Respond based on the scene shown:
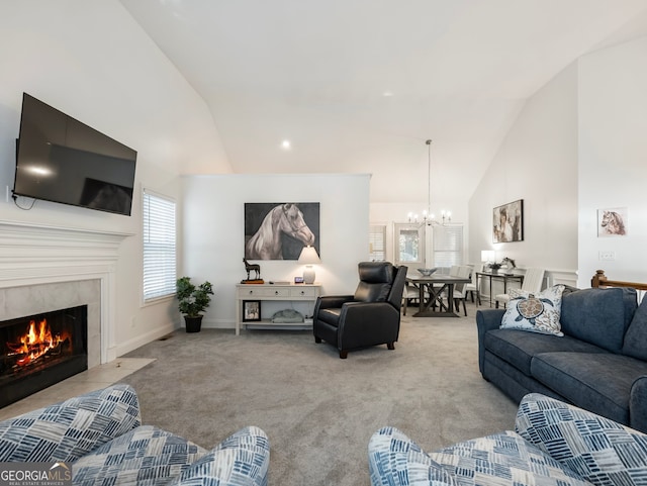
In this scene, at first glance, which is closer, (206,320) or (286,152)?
(206,320)

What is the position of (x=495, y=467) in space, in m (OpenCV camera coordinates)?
(0.57, 0.74, 1.07)

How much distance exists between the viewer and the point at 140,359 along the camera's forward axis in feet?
11.1

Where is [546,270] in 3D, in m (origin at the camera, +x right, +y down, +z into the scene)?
(3.50, 0.43, 5.09)

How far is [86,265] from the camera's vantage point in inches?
120

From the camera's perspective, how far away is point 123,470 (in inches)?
40.1

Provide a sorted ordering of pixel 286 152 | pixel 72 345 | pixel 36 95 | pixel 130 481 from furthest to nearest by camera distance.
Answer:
pixel 286 152 > pixel 72 345 > pixel 36 95 > pixel 130 481

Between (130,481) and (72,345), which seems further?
(72,345)

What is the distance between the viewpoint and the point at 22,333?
103 inches

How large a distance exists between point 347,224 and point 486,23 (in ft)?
9.59

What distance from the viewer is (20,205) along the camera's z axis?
2.42 m

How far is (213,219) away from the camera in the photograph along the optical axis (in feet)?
16.3

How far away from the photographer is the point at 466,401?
2.44m

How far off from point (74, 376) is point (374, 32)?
185 inches

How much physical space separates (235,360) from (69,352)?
1.49 meters

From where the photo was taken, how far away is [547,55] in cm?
424

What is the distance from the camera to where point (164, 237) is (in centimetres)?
448

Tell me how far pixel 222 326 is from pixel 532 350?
4018 millimetres

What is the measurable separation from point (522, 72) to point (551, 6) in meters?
1.37

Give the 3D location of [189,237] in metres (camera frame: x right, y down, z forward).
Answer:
(-2.05, -0.08, 4.97)

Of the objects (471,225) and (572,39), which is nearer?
(572,39)

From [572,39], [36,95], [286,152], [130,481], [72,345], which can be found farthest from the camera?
[286,152]

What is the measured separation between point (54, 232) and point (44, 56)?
1406 millimetres
